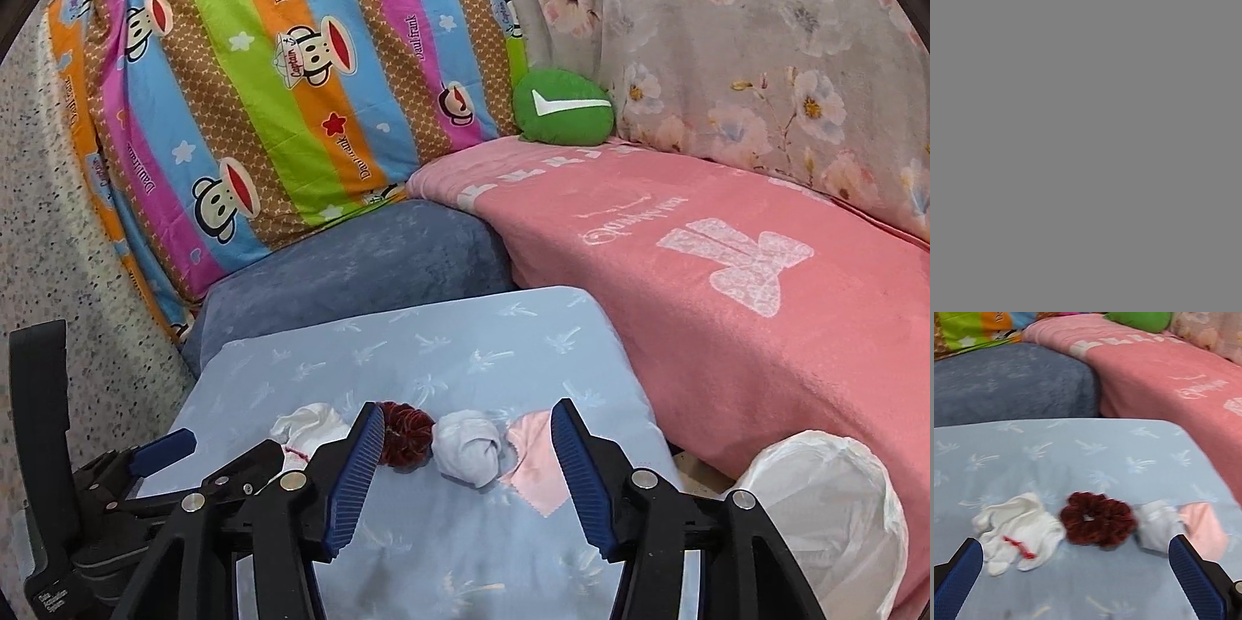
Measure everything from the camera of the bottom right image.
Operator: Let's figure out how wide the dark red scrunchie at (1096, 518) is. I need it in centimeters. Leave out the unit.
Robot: 6.3
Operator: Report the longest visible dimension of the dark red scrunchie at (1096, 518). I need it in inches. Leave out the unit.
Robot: 3.6
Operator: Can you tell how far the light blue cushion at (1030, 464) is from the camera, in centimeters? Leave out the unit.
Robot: 36.8
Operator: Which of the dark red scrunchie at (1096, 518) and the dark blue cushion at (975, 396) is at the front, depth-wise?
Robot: dark red scrunchie
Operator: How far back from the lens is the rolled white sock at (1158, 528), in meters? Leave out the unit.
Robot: 0.260
